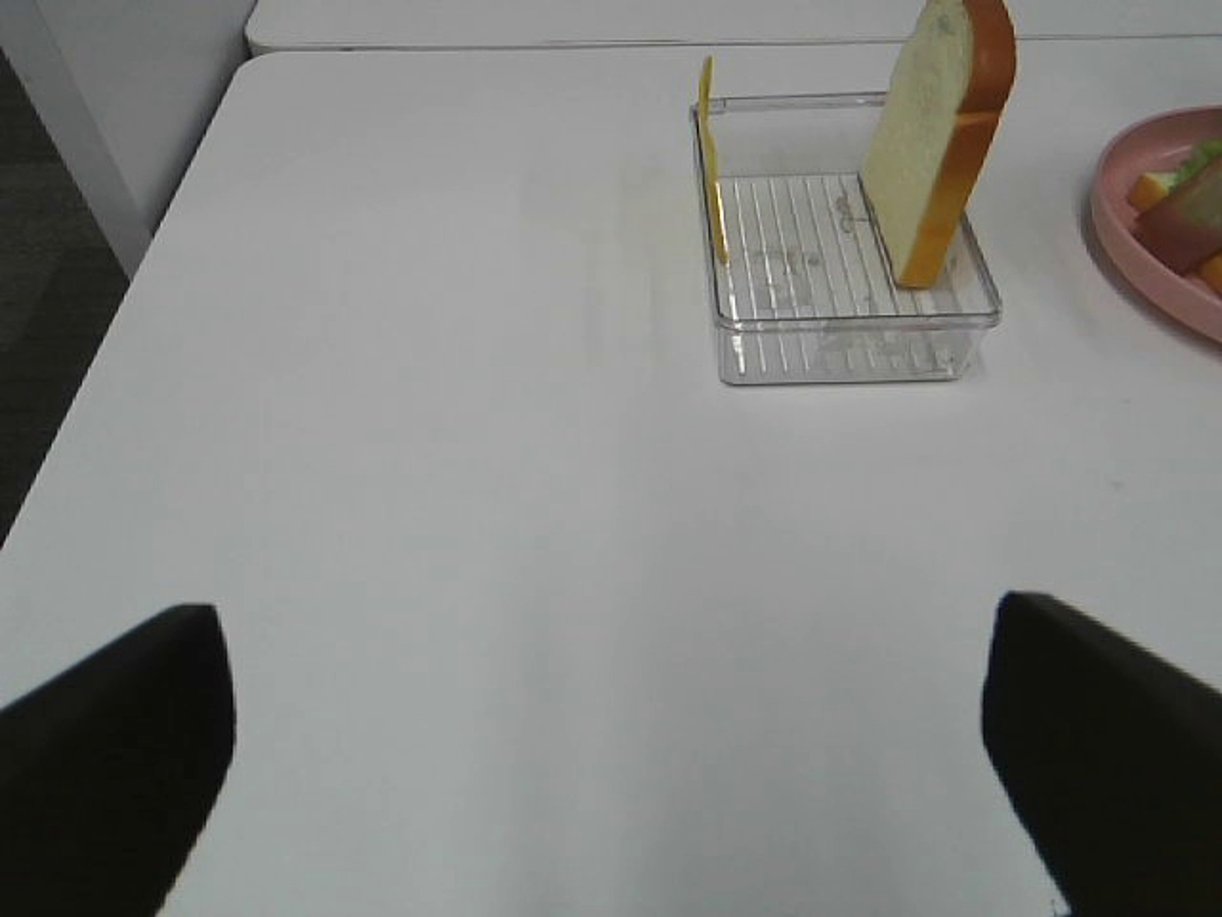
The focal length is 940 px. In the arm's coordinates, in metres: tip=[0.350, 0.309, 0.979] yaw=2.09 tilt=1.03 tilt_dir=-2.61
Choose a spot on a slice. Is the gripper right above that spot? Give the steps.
Slice: pixel (951, 77)
Going straight down, the gripper lands: below the picture
Gap right in the picture ≈ 0.163 m
Gap up in the picture ≈ 0.354 m
Picture right, in the arm's axes = (cos(yaw), sin(yaw)) = (cos(2.09), sin(2.09)) = (-0.496, 0.868)
Picture up, in the arm's axes = (-sin(yaw), cos(yaw)) = (-0.868, -0.496)
Move = gap right × picture right + gap up × picture up = 0.163 × (-0.496, 0.868) + 0.354 × (-0.868, -0.496) = (-0.388, -0.034) m
Target = tip + move = (0.350, 0.309) + (-0.388, -0.034) = (-0.038, 0.275) m
Distance to move = √((-0.388)² + (-0.034)²) = 0.389 m
Lined up (within 0.02 m)? 0.389 ≥ 0.02, so no
